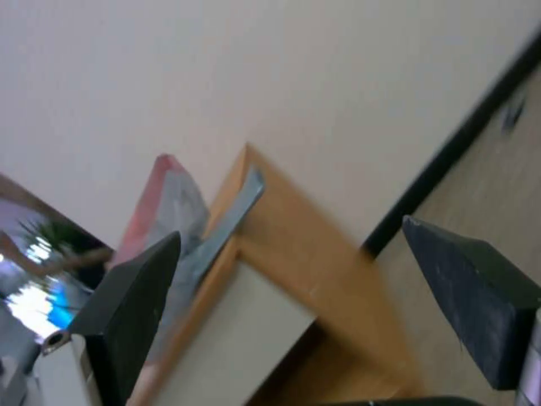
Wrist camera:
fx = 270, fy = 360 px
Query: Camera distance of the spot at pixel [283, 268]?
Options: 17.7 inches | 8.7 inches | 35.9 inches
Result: 17.7 inches
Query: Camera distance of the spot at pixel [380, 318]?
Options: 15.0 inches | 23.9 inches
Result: 23.9 inches
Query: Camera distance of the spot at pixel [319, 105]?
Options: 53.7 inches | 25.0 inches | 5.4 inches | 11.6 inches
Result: 25.0 inches
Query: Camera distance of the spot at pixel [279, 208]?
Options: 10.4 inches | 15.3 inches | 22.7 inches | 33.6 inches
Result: 22.7 inches
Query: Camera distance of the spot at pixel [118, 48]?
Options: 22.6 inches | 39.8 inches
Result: 22.6 inches
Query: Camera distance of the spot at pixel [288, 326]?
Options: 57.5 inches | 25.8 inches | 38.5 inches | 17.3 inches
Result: 17.3 inches
